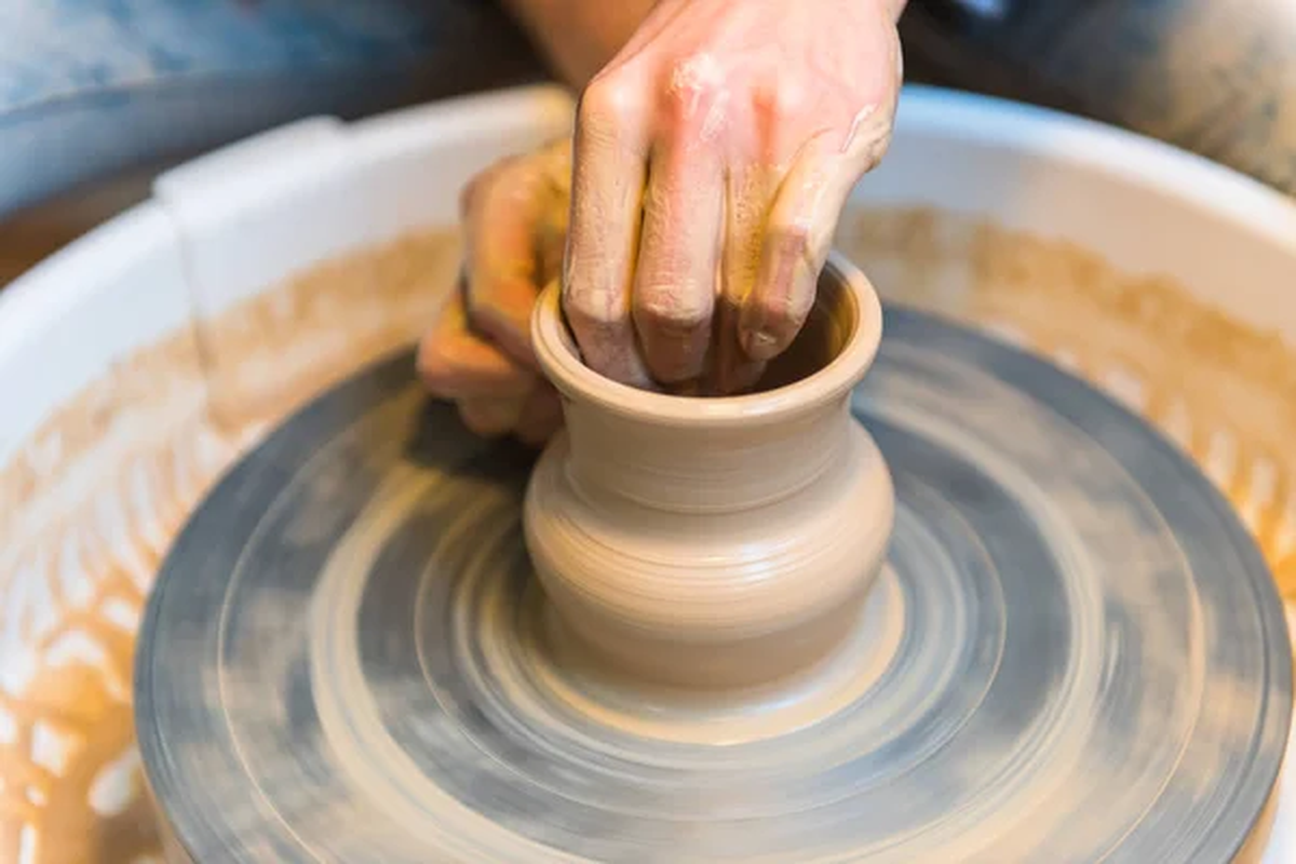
For a two-finger grasp, how wide is the clay vase at column 716, row 506? (Unit: inches) Answer in JSON.
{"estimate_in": 4.3}
What's the distance to the clay vase at column 716, row 506 from the camera position? (Unit: inches) Answer in JSON.
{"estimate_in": 20.3}
